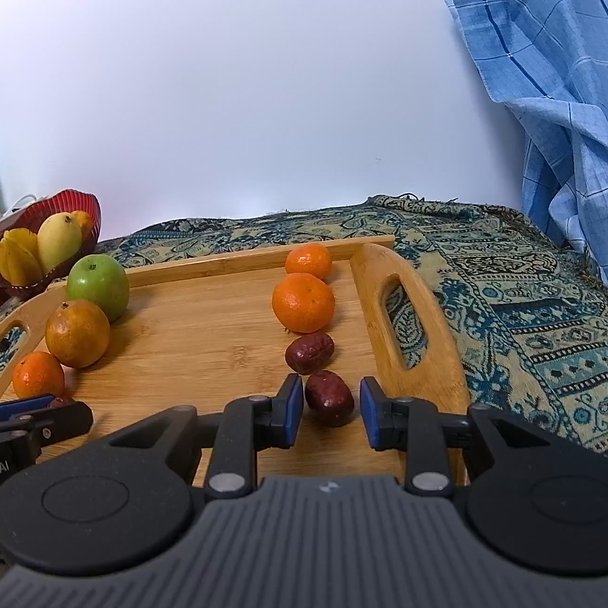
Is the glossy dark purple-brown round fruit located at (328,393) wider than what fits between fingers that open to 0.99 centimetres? yes
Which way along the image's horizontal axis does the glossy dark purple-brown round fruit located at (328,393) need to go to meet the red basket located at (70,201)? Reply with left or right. left
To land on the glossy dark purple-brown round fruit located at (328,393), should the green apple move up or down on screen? down
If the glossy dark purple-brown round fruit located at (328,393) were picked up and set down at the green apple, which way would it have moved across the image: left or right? left
